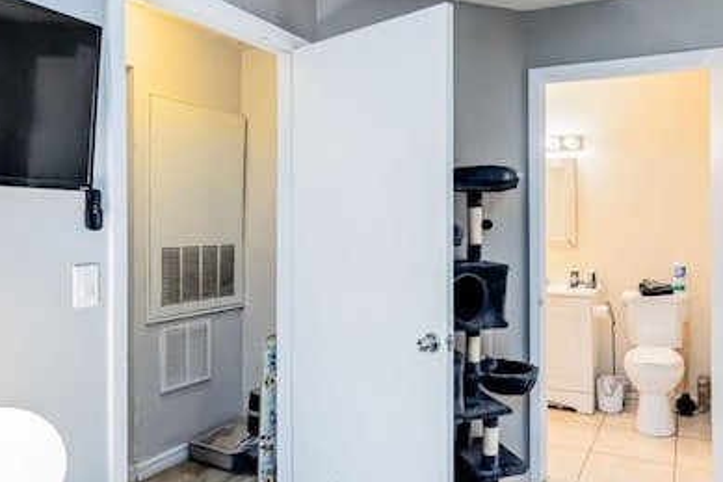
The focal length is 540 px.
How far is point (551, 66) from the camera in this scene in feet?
8.95

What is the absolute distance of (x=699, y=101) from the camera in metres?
3.61

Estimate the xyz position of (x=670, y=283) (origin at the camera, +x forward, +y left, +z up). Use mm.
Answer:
(3682, -2253, -312)

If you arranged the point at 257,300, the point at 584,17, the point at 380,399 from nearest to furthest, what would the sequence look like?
the point at 380,399, the point at 584,17, the point at 257,300

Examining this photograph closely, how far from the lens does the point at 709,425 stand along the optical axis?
3297mm

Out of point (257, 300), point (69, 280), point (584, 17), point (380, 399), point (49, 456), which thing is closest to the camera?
point (49, 456)

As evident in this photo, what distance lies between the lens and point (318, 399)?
2.24 meters

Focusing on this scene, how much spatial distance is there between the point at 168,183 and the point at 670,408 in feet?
10.9

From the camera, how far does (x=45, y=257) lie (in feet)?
5.10

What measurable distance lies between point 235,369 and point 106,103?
225 centimetres

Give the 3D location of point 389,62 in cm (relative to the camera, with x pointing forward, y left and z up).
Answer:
(196, -11, 63)

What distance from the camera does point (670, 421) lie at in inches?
126

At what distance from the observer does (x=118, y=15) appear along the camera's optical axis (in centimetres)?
171

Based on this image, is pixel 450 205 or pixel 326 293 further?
pixel 326 293

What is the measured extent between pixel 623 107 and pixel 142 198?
3316mm

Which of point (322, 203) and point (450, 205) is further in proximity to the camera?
point (322, 203)

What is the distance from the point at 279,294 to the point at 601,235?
106 inches

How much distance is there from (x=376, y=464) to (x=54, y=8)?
5.65ft

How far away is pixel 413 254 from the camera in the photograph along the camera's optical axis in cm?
186

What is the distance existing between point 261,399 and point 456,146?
1.63 meters

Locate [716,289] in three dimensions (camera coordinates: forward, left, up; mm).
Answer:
(2202, -1568, -213)

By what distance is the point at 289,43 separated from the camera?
2.37 metres

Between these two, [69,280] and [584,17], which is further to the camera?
[584,17]
